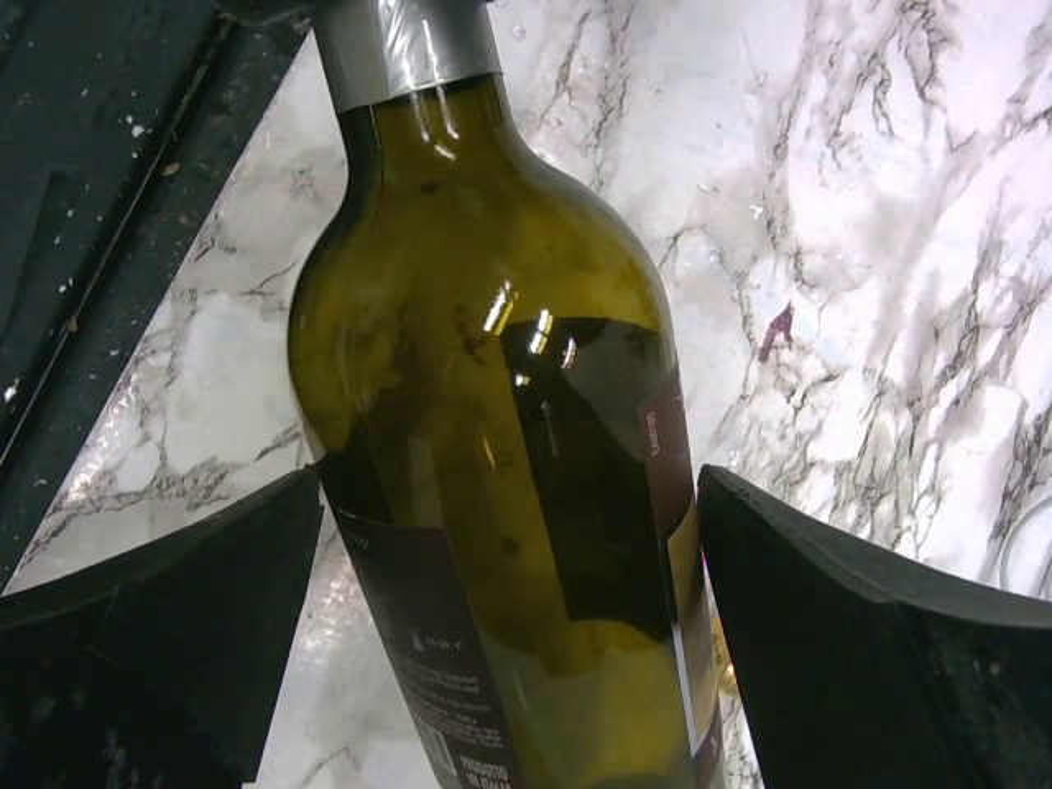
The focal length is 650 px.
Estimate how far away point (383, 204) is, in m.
0.101
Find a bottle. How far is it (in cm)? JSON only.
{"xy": [495, 411], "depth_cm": 9.7}
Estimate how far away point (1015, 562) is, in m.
0.329
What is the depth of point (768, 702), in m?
0.105
